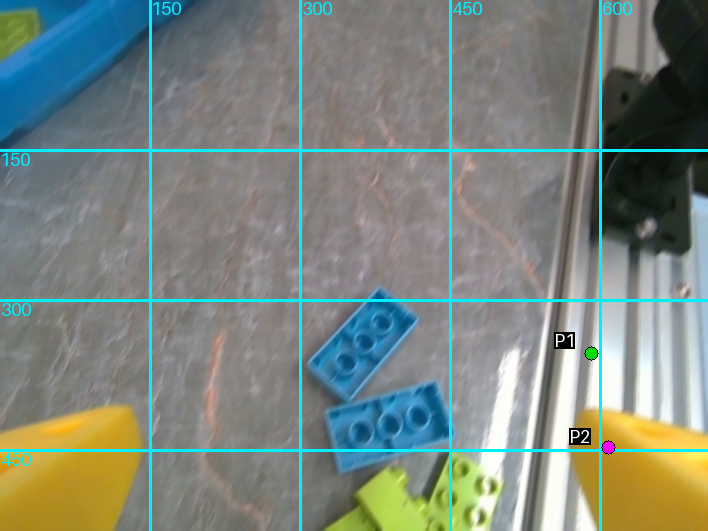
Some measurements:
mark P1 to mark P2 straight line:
23 cm.
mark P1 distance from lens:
28 cm.
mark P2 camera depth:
8 cm.
